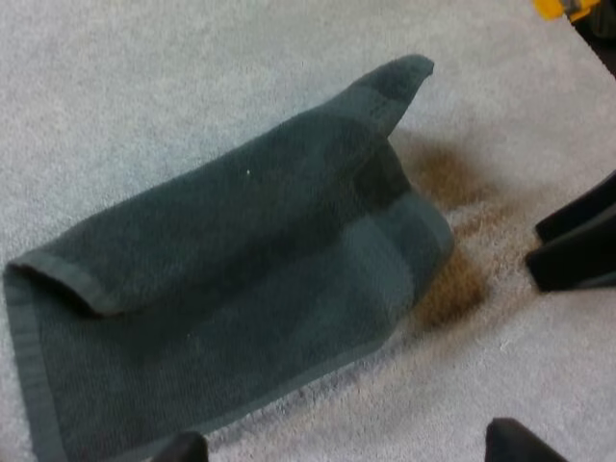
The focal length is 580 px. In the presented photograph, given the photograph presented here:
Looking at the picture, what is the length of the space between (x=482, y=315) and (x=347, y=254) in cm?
11.0

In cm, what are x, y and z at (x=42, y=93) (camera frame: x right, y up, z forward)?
(-19.0, 10.1, 40.6)

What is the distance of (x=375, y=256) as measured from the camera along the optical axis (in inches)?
16.51

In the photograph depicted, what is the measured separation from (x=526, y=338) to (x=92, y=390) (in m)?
0.300

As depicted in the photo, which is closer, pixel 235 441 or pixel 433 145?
pixel 235 441

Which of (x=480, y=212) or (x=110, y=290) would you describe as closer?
(x=110, y=290)

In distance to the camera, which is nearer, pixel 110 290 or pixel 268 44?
pixel 110 290

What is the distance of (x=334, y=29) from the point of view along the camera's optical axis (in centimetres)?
51.5

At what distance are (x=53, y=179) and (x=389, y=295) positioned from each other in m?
0.236

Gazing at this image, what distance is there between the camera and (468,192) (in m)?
0.470

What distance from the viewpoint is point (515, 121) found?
0.519 metres

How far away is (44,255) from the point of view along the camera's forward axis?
340mm

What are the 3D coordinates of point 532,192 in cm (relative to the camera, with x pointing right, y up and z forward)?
(17.9, 4.0, 49.3)

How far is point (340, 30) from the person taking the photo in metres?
0.516

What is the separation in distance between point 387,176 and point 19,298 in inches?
10.31

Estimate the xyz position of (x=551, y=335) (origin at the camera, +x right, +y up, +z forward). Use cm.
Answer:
(17.5, -7.2, 44.6)

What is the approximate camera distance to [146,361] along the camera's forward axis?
34.5cm

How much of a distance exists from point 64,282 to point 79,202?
0.238 feet

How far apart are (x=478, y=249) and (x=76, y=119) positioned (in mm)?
306

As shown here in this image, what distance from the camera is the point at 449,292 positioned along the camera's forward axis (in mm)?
429

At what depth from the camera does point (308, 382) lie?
1.211 ft
